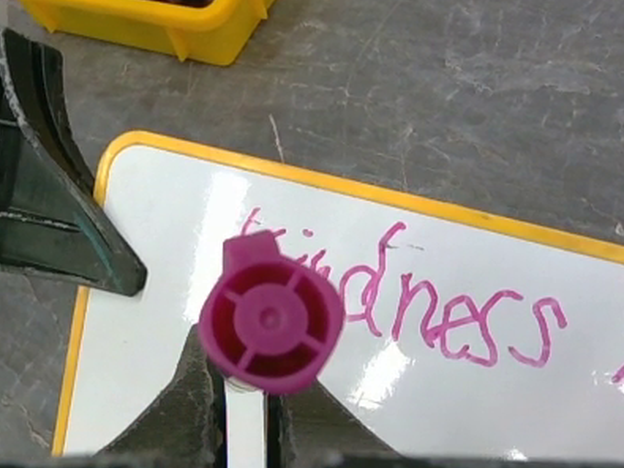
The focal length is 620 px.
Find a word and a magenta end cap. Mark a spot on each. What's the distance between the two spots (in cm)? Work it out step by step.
Word: pixel (444, 315), depth ≈ 22.3 cm
Magenta end cap: pixel (272, 313), depth ≈ 8.1 cm
Gap in the image plane ≈ 6.6 cm
Depth gap = 22.3 - 8.1 = 14.2 cm
Straight-line distance = sqrt(gap in the image plane^2 + depth gap^2) = sqrt(6.6^2 + 14.2^2) = 15.7 cm
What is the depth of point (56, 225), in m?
0.267
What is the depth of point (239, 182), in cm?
24.9
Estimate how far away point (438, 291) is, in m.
0.223
